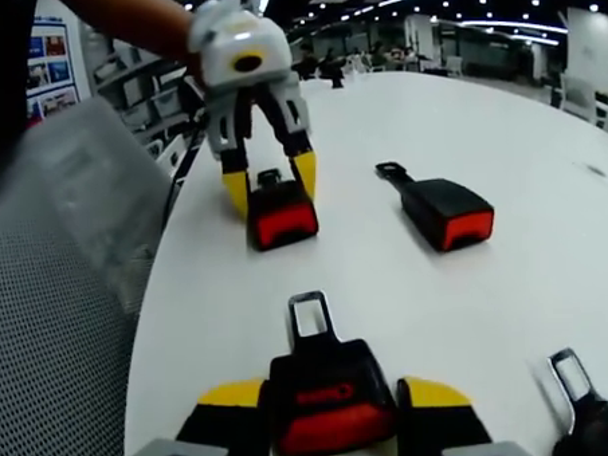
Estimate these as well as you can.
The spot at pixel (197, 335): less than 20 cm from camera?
yes
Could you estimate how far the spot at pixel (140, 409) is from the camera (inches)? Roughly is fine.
Somewhere near 5 in.
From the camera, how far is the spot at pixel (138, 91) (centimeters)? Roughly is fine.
233 cm.
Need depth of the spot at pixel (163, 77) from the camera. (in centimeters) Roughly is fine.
276 cm, roughly.
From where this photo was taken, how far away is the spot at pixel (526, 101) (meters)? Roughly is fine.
The spot at pixel (526, 101) sits about 0.72 m away.
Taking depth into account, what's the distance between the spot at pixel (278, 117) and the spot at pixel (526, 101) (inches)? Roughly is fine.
About 40 in.
